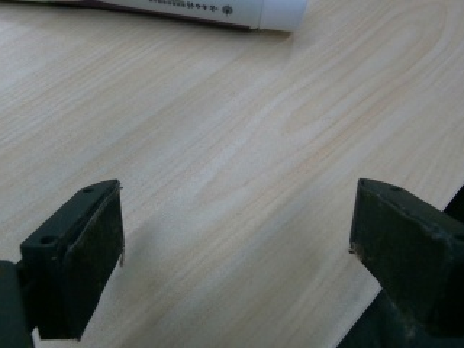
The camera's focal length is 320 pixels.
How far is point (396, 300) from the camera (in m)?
0.075
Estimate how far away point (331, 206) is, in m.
0.122
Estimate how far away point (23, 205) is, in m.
0.118
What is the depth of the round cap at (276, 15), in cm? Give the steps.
Actual span ~ 1.9 cm
Edges: (261, 15), (302, 15)
Apparent span = 302 - 261 = 41 px
Depth = focal length * actual span / apparent span = 320 * 1.9 / 41 = 14.8 cm
